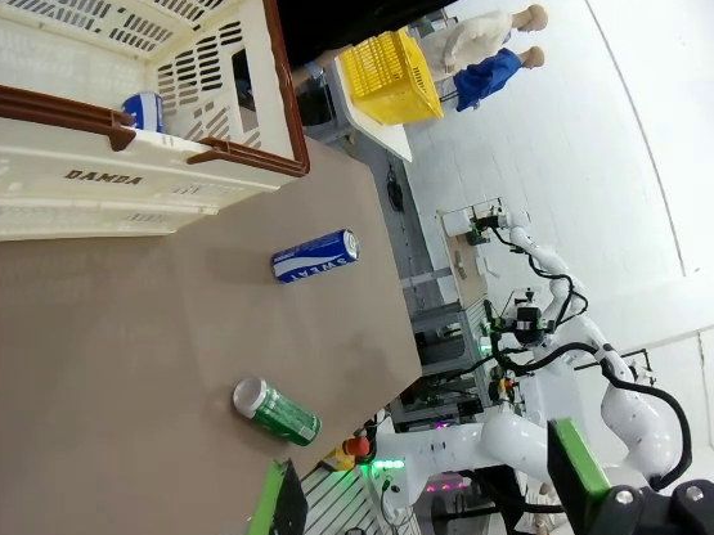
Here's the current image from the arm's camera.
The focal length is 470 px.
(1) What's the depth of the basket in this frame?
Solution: Close to 287 mm.
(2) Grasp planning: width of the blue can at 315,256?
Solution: roughly 50 mm
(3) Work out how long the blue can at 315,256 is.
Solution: I'd put the blue can at 315,256 at 143 mm.
